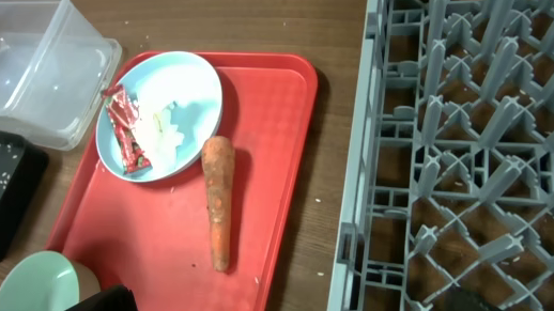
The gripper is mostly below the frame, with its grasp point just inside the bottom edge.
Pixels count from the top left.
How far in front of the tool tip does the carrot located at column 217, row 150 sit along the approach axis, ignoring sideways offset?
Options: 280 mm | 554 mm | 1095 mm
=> 280 mm
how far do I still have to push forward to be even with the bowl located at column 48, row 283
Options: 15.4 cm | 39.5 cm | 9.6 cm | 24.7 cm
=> 24.7 cm
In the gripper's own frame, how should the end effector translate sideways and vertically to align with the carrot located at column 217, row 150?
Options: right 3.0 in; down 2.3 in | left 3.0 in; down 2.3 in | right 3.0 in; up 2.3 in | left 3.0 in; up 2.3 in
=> left 3.0 in; down 2.3 in
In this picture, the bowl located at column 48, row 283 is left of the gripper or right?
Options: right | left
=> left
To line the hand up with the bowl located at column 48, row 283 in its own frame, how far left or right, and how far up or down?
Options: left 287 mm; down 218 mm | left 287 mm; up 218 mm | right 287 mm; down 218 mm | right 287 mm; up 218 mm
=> left 287 mm; down 218 mm
